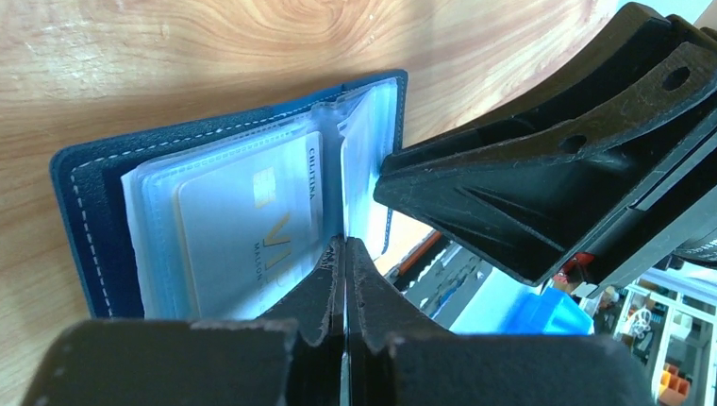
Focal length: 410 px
Taking depth into account, the point at x=408, y=101 and the point at x=352, y=57 are 0.055 m apart.
From where the picture was taken, the point at x=124, y=340 is about 0.033 m away.
Measured from the camera, the point at x=177, y=79 is 0.112 m away.
The nearer to the camera, of the point at x=681, y=324 and the point at x=600, y=188, is the point at x=600, y=188.
In camera coordinates, the point at x=408, y=101 has a depth of 0.213 m.
Seen from the camera, the point at x=146, y=143 lies at a depth of 0.110 m.
